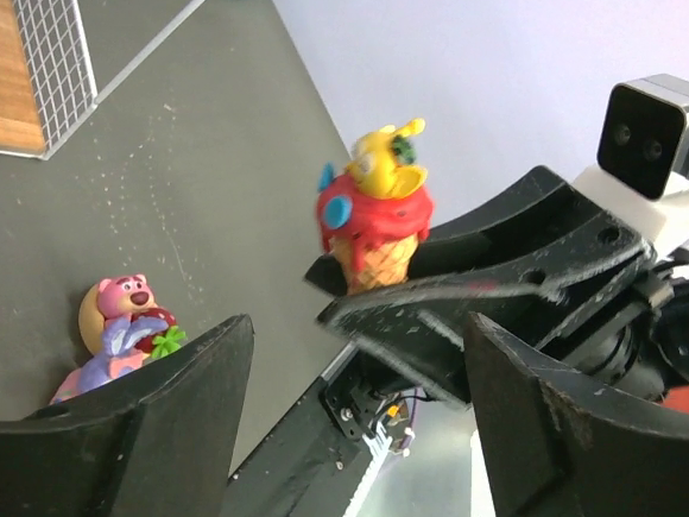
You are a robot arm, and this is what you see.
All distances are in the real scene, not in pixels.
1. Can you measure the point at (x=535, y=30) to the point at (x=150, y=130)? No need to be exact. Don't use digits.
Fifty-three centimetres.
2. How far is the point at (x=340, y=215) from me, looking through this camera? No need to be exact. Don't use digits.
Fifteen centimetres.
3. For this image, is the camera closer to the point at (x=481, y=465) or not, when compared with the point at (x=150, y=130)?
Nope.
